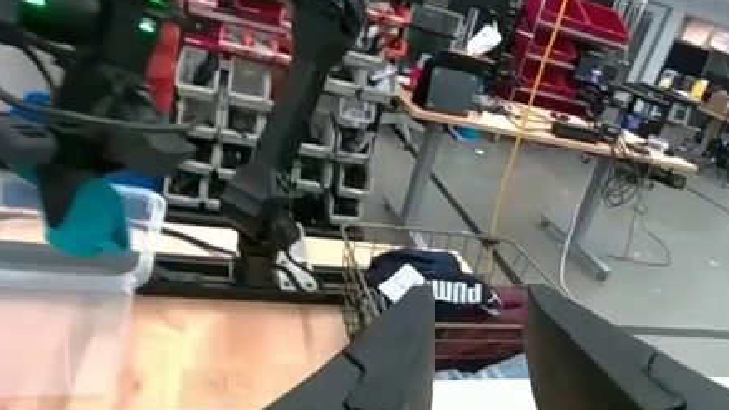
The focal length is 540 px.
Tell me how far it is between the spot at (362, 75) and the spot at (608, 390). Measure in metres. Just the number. 2.27
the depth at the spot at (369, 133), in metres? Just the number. 2.43
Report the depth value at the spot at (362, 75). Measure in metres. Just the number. 2.26
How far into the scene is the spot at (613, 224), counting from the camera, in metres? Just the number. 3.87
